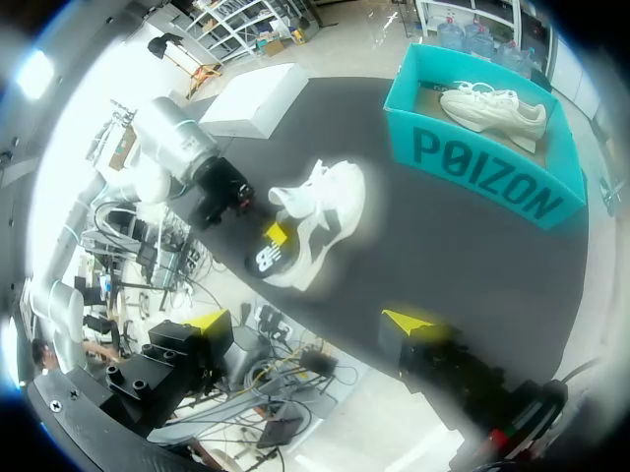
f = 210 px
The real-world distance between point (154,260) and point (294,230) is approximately 1975 mm.
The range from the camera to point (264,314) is 1169 mm.
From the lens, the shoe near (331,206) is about 372 mm away.
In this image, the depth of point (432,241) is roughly 340 mm.
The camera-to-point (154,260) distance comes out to 1629 mm.
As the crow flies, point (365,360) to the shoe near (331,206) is 304 mm.
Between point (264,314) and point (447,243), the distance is 1086 mm.
